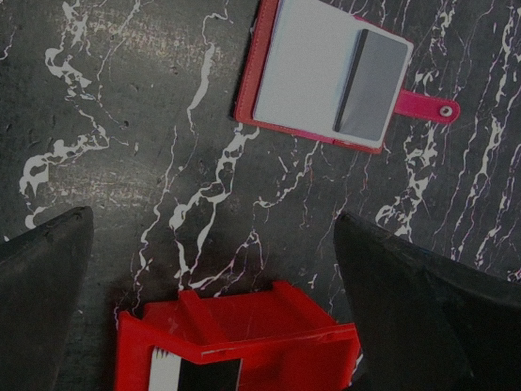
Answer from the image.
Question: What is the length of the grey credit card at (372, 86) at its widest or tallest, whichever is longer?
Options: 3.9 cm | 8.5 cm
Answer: 8.5 cm

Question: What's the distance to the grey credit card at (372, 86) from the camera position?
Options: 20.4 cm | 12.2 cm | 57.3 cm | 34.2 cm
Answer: 34.2 cm

